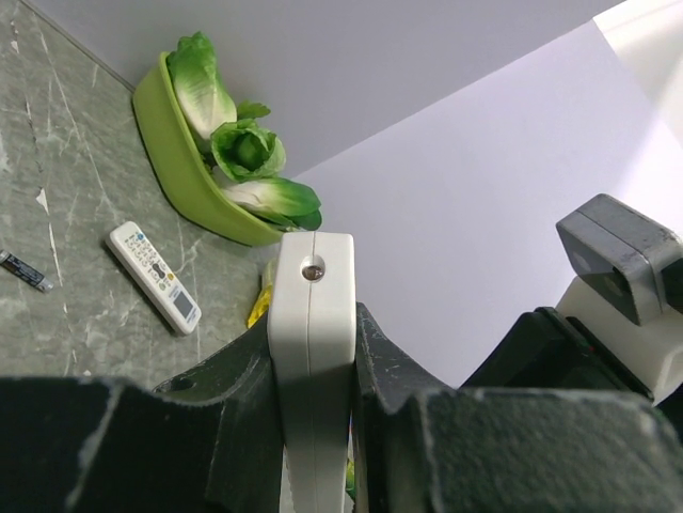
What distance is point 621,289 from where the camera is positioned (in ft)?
0.517

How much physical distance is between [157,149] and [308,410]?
0.561 meters

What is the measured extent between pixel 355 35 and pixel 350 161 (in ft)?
1.054

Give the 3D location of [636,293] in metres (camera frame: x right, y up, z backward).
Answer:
(0.108, -0.012, -0.151)

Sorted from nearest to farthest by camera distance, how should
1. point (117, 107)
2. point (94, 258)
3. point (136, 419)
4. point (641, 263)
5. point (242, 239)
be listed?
point (136, 419)
point (641, 263)
point (94, 258)
point (117, 107)
point (242, 239)

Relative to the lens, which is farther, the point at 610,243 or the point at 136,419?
the point at 610,243

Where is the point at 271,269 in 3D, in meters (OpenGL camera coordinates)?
(-0.125, -0.019, -0.765)

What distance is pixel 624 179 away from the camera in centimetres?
86.3

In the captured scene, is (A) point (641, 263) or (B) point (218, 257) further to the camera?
(B) point (218, 257)

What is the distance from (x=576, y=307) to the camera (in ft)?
0.647

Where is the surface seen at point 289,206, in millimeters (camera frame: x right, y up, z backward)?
(-82, 86, -684)

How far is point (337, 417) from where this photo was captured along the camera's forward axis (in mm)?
110

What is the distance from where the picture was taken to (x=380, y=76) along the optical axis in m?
0.858

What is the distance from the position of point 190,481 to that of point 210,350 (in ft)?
1.609

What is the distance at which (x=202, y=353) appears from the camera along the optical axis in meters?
0.489

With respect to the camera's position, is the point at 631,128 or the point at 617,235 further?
the point at 631,128

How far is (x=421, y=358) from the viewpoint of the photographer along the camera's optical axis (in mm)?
868

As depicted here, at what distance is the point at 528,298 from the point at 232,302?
590 mm

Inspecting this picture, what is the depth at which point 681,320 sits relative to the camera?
0.153 meters

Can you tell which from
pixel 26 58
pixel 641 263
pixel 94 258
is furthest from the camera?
pixel 26 58

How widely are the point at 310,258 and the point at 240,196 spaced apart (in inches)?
20.78

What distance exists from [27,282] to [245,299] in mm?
379

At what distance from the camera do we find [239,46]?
0.684 metres
